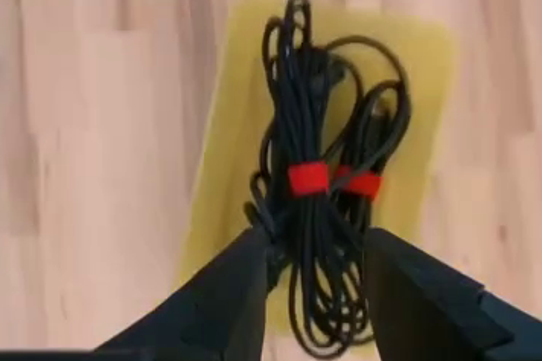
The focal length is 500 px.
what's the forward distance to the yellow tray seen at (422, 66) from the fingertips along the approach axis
24.2 cm
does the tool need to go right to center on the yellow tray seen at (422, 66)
yes
